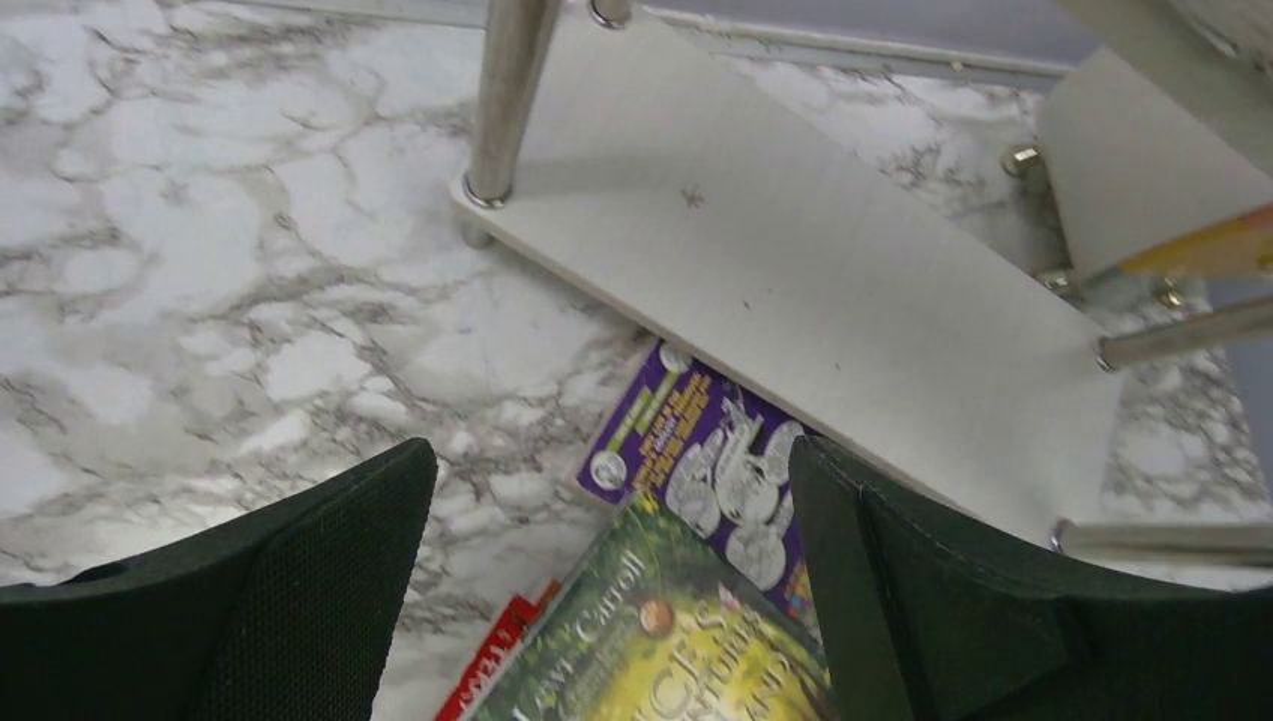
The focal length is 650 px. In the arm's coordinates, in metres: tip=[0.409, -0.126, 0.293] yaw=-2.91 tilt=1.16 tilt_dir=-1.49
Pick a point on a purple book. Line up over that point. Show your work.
Purple book: pixel (691, 443)
Where the gripper would land: (483, 509)
Error right in the image ~ 0.129 m
Error up in the image ~ 0.042 m
Image right, in the arm's axes = (cos(yaw), sin(yaw)) = (cos(-2.91), sin(-2.91)) = (-0.973, -0.230)
Image up, in the arm's axes = (-sin(yaw), cos(yaw)) = (0.230, -0.973)
Move = error right * image right + error up * image up = 0.129 * (-0.973, -0.230) + 0.042 * (0.230, -0.973) = (-0.116, -0.071) m
Goal = tip + move = (0.409, -0.126) + (-0.116, -0.071) = (0.293, -0.197) m
Distance to move = sqrt((-0.116)**2 + (-0.071)**2) = 0.136 m
Lined up already (within 0.02 m)? 0.136 >= 0.02, so no
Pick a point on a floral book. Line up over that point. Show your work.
Floral book: pixel (661, 639)
Where the gripper would land: (483, 509)
Error right in the image ~ 0.068 m
Error up in the image ~ -0.063 m
Image right, in the arm's axes = (cos(yaw), sin(yaw)) = (cos(-2.91), sin(-2.91)) = (-0.973, -0.230)
Image up, in the arm's axes = (-sin(yaw), cos(yaw)) = (0.230, -0.973)
Move = error right * image right + error up * image up = 0.068 * (-0.973, -0.230) + (-0.063) * (0.230, -0.973) = (-0.081, 0.046) m
Goal = tip + move = (0.409, -0.126) + (-0.081, 0.046) = (0.328, -0.080) m
Distance to move = sqrt((-0.081)**2 + 0.046**2) = 0.093 m
Lined up already (within 0.02 m)? 0.093 >= 0.02, so no
